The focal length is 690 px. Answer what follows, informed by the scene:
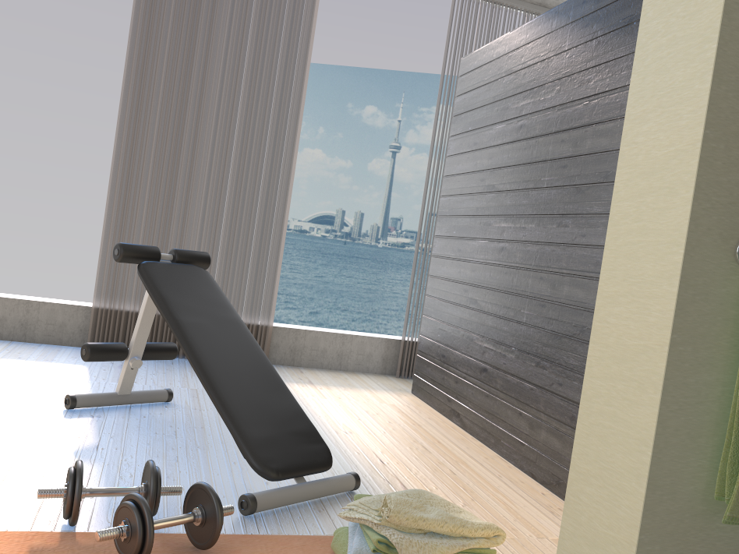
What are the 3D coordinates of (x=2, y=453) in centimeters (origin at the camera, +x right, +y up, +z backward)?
(-125, -60, -238)

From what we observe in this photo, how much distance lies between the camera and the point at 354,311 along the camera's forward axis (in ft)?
114

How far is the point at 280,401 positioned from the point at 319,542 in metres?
0.64

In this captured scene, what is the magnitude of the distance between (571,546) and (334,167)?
112 ft

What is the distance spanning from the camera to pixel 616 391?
3.76 feet

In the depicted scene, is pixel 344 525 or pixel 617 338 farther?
pixel 344 525

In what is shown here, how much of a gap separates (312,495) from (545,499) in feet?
3.20

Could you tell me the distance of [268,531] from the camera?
6.74 feet

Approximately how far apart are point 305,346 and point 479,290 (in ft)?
5.07

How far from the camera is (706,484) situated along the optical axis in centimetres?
108

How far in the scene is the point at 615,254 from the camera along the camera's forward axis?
1.20 m

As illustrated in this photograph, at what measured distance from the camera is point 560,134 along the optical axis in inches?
122

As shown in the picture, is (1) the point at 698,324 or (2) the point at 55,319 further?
(2) the point at 55,319

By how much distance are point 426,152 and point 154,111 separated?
30.2m

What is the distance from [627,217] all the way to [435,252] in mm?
3149

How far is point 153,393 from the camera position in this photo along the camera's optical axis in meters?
3.25

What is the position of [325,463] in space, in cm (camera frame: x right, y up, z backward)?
(-15, -65, -240)

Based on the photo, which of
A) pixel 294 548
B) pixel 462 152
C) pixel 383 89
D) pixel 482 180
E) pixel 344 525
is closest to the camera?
pixel 294 548

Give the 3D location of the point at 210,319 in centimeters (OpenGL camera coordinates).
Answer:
(-63, -17, -275)

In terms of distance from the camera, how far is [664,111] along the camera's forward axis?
1.12 meters

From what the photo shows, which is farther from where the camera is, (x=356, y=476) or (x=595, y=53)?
(x=595, y=53)

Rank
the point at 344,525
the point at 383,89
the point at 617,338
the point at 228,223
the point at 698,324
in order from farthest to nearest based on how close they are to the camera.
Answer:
the point at 383,89 > the point at 228,223 > the point at 344,525 > the point at 617,338 > the point at 698,324

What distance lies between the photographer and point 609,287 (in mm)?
1198
